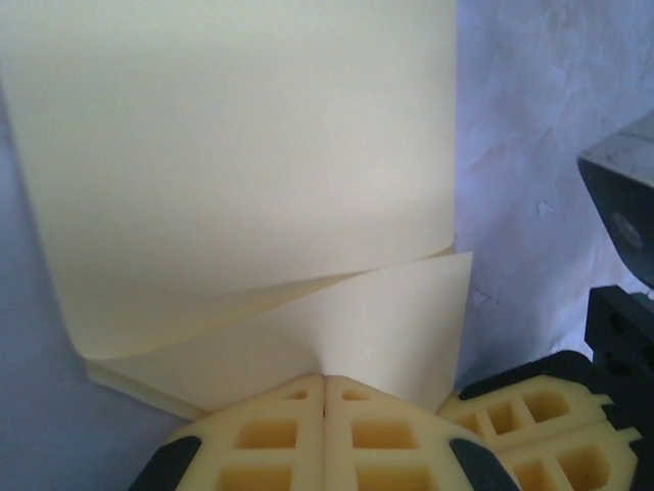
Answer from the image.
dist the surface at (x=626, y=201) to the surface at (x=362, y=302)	6.4 cm
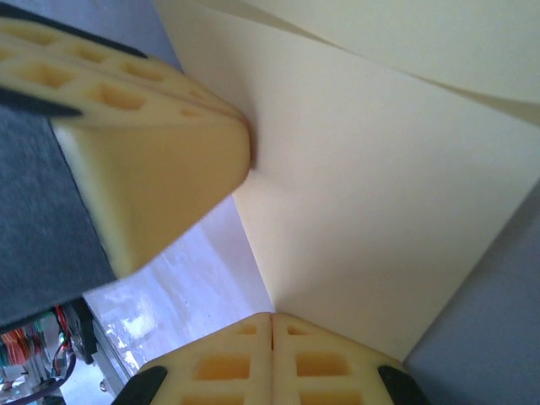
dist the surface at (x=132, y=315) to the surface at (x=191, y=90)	16.0 cm
